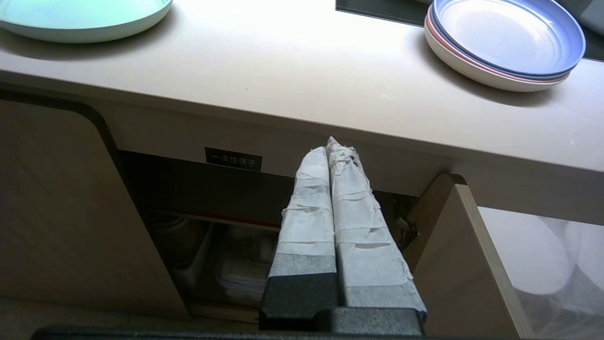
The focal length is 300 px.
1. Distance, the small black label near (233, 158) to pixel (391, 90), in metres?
0.200
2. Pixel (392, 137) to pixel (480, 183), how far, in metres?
0.128
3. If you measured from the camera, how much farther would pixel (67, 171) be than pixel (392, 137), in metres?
0.076
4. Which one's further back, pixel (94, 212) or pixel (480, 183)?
pixel (94, 212)
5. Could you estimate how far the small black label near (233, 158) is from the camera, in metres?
0.352
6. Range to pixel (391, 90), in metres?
0.352
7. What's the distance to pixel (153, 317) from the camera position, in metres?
0.897
